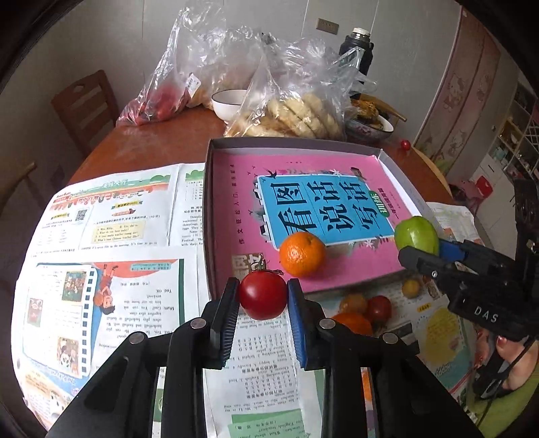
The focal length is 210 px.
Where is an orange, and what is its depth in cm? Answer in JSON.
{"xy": [302, 253], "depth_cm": 16.6}
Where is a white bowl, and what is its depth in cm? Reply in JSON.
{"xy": [225, 113], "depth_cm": 33.8}
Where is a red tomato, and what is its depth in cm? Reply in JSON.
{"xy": [262, 291], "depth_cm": 10.9}
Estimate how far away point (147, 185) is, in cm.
25.4
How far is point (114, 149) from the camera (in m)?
0.31
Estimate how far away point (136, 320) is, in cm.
14.9
